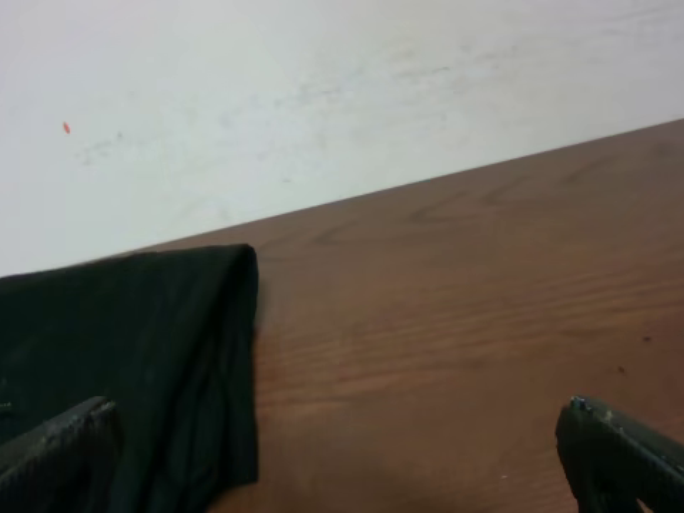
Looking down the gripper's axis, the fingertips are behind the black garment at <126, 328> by 19.3cm.
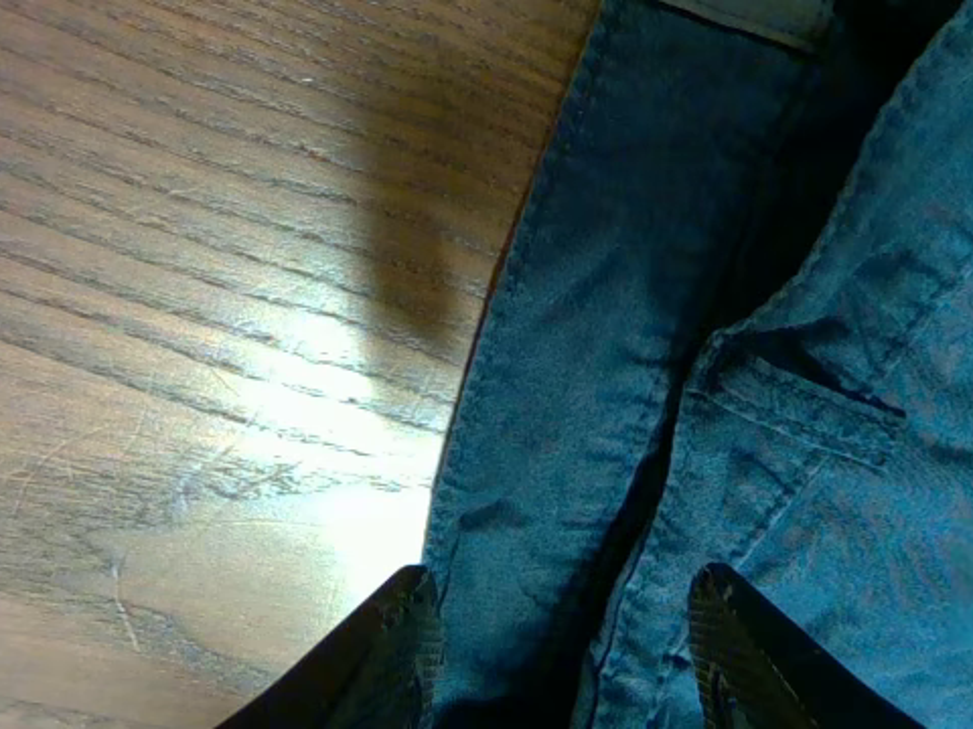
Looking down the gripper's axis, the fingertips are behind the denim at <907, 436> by 4.7cm.
